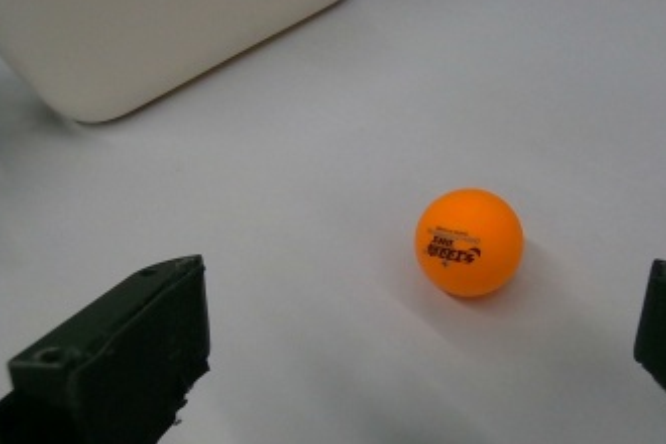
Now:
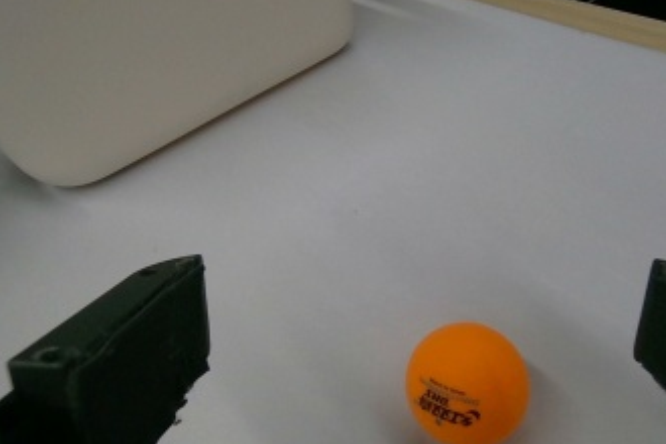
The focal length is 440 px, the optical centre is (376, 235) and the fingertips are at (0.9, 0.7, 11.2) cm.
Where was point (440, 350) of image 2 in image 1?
[446, 206]
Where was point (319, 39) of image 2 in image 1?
out of view
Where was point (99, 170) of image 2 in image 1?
[121, 107]
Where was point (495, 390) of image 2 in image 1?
[493, 237]
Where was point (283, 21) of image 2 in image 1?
out of view
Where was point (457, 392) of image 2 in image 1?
[460, 233]
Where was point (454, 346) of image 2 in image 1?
[457, 202]
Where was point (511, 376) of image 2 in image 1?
[507, 225]
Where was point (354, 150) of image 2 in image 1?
[357, 82]
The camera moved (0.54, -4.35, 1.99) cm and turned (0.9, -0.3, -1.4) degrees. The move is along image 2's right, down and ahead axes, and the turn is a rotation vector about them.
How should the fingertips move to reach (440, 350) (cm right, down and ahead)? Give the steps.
Match in image 1: (446, 206)
Lens distortion: small
Without the rotation = (446, 206) rotated by (-0.9, 0.3, 1.4) degrees = (449, 215)
Disparity in y = 215 - 350 = -135 px
Pixels from centre = 215 - 235 = -20 px
Depth = (focal length * move down - pixels from centre * move ahead) / disparity = (440 * (-4.35) - (-20) * 1.99) / (-135) = (-1914 - (-39.8)) / (-135) = -1874.2 / (-135) = 13.9 cm
Right of the camera = (x - centre x) * depth / focal length = (440 - 376) * 13.9 / 440 = 2.0 cm
Down from the camera = (y - centre y) * depth / focal length = (350 - 235) * 13.9 / 440 = 3.6 cm
Offset = (right, down, depth) - fingertips = (2.0, 3.6, 13.9) - (0.9, 0.7, 11.2) = (1.1, 2.9, 2.7) cm
Between the fingers? no
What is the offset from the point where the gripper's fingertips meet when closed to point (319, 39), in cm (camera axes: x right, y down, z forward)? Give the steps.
Match in image 1: out of view, so can't triangulate
Depth by eye ~ 31.0 cm
Right of the camera = (x - centre x) * depth / focal length = (319 - 376) * 31.0 / 440 = -4.0 cm
Down from the camera = (y - centre y) * depth / focal length = (39 - 235) * 31.0 / 440 = -13.8 cm
Offset = (right, down, depth) - fingertips = (-4.0, -13.8, 31.0) - (0.9, 0.7, 11.2) = (-4.9, -14.5, 19.8) cm
Between the fingers? no
